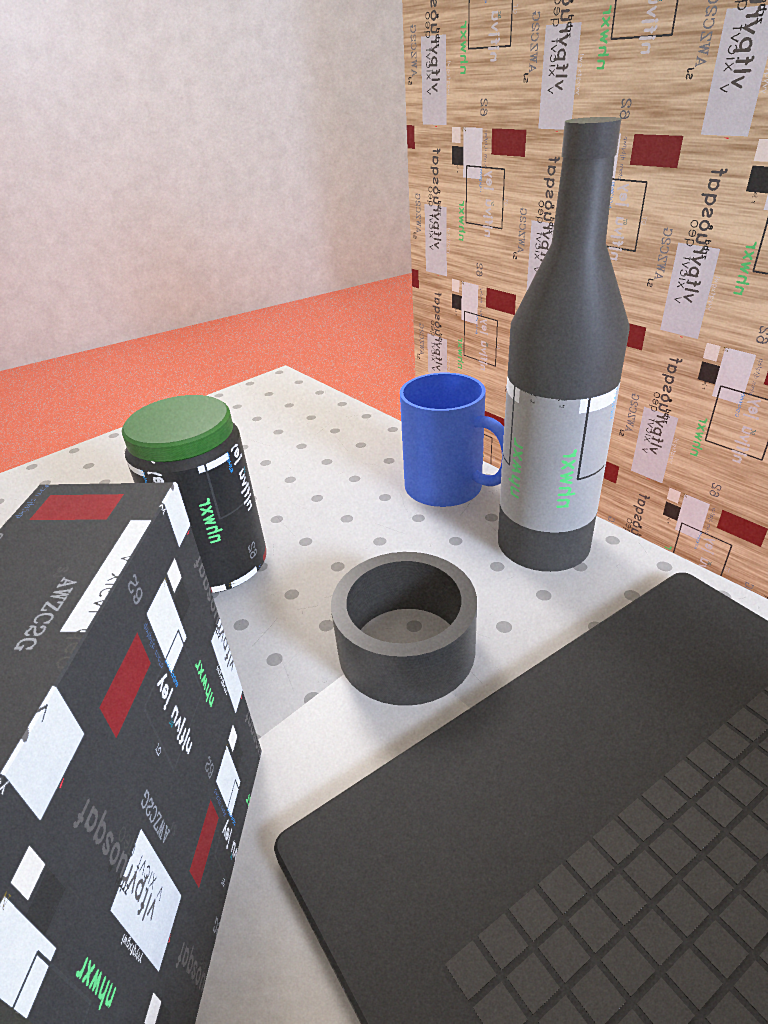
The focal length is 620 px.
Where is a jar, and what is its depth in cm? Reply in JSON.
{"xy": [204, 479], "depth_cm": 43.2}
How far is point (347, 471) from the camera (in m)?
0.628
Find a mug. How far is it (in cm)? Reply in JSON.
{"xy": [445, 438], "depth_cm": 52.7}
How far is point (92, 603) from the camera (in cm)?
20.4
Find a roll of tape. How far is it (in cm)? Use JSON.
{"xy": [405, 662], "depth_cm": 37.5}
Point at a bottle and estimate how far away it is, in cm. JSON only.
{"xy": [565, 367], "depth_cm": 39.0}
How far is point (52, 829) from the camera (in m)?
0.176
